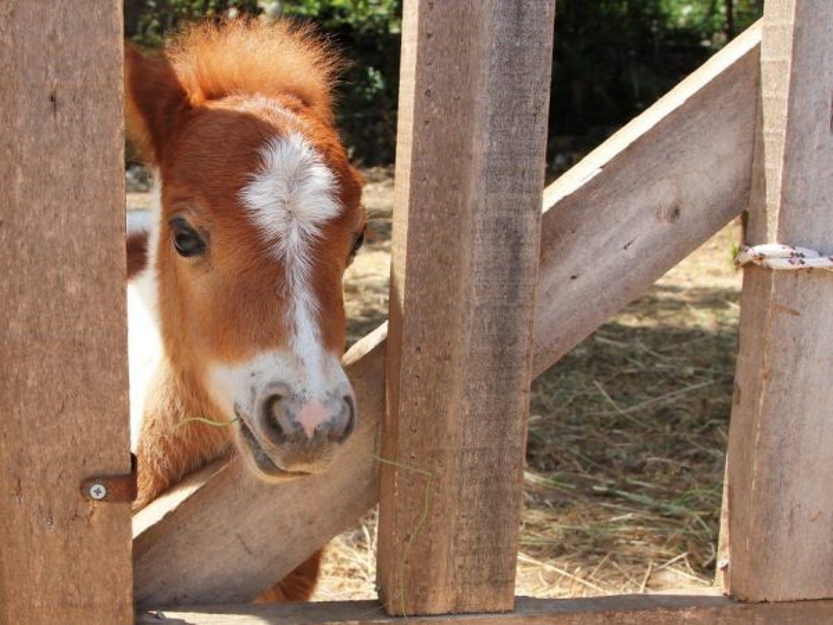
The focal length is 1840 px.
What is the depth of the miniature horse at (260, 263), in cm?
125.5
